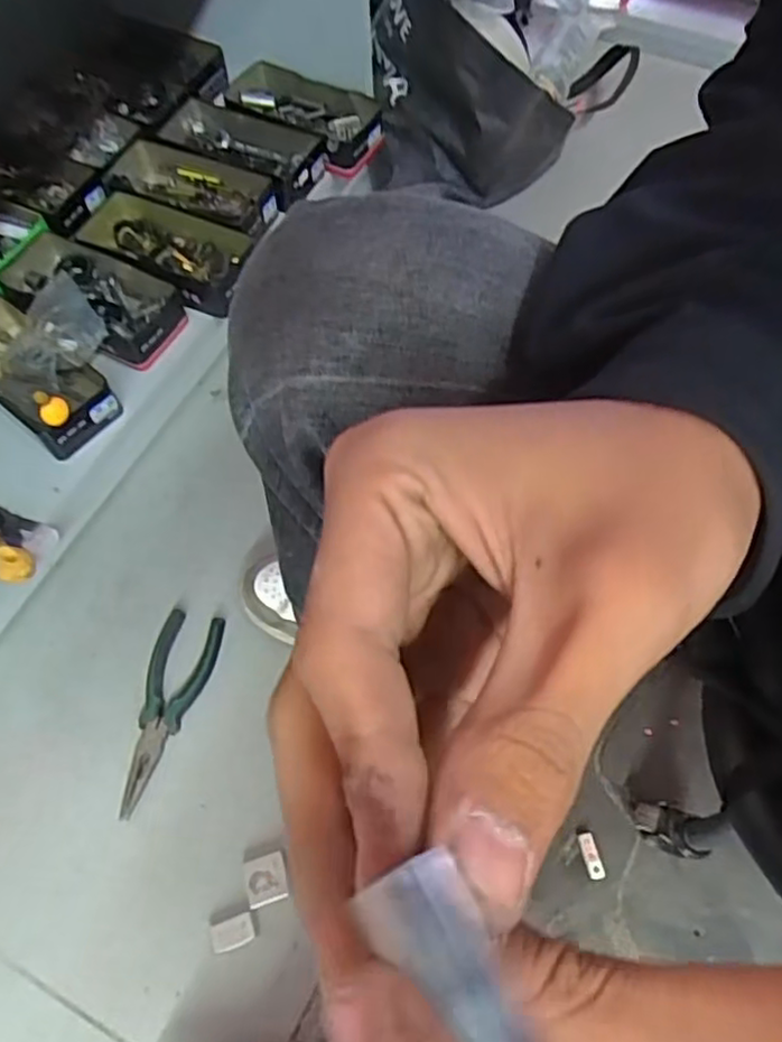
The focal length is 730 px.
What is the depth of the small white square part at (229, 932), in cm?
61.1
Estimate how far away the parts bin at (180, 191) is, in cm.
88.7
